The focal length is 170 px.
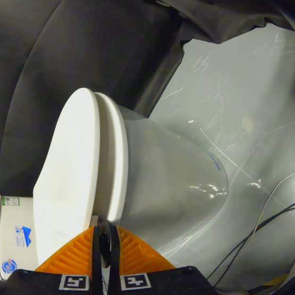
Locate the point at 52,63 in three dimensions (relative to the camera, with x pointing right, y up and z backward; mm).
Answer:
(-366, 409, -553)

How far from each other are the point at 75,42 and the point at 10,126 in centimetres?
51.6

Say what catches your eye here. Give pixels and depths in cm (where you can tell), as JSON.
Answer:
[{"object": "shiny grey floor", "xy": [241, 113]}, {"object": "seat", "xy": [114, 157]}, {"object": "white tank", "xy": [8, 236], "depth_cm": 32.7}, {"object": "grey-white bowl", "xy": [173, 183]}]

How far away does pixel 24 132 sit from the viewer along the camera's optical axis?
629 millimetres

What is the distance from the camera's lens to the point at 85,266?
0.073 metres

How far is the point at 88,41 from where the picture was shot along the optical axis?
57.9cm

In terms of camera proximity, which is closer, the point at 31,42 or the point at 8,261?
the point at 8,261

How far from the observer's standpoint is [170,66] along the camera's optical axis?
2.829 ft

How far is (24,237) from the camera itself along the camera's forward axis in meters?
0.364

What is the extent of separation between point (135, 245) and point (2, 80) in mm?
766

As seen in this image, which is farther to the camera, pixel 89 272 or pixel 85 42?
pixel 85 42

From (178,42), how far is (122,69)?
1.404 feet

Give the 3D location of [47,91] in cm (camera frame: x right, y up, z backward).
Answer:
(-40.7, 28.2, -60.9)

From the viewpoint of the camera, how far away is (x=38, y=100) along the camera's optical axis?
60.3 centimetres

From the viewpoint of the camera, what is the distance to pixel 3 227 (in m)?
0.342

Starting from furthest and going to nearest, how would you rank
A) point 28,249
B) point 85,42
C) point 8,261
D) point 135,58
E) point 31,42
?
point 135,58
point 85,42
point 31,42
point 28,249
point 8,261

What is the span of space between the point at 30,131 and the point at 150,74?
0.700 m

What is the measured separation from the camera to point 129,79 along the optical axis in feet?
2.657
